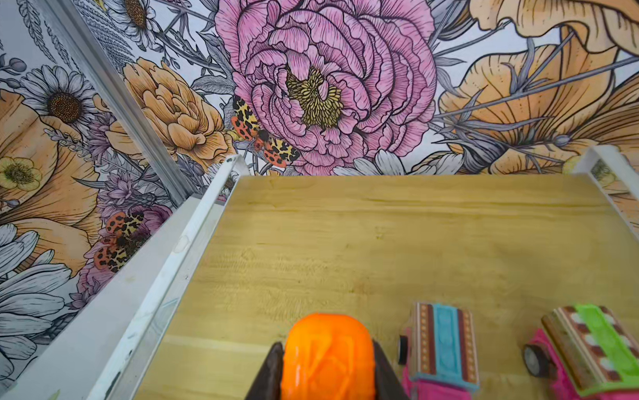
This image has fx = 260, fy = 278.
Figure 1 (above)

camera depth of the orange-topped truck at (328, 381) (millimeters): 71
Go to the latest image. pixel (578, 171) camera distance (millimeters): 198
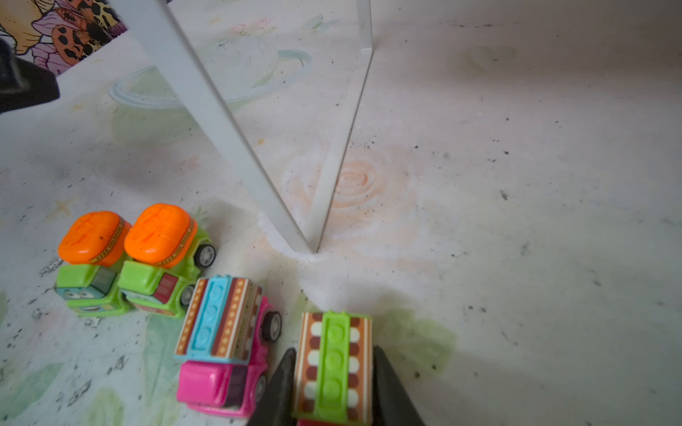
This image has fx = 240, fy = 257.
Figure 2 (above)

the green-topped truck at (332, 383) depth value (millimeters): 72
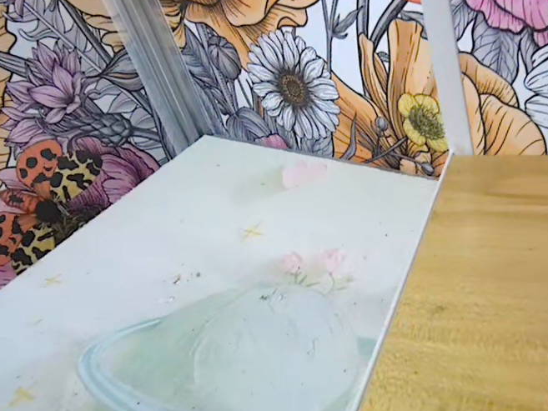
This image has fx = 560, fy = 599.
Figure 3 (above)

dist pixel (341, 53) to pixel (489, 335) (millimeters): 433
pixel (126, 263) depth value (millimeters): 583
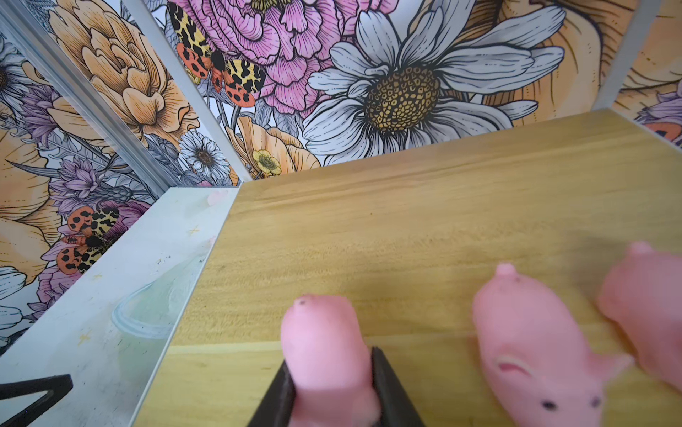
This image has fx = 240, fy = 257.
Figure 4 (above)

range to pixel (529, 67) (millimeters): 267
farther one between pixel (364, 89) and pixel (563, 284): pixel (364, 89)
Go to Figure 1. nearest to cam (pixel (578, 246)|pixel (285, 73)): pixel (578, 246)
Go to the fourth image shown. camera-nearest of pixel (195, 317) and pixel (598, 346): pixel (598, 346)
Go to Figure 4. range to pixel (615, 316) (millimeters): 87
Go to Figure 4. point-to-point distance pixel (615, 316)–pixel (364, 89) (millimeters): 333
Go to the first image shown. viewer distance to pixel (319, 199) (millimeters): 220
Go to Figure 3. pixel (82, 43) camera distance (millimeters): 701
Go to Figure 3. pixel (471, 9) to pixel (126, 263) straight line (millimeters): 384
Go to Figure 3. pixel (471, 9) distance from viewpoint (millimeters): 437
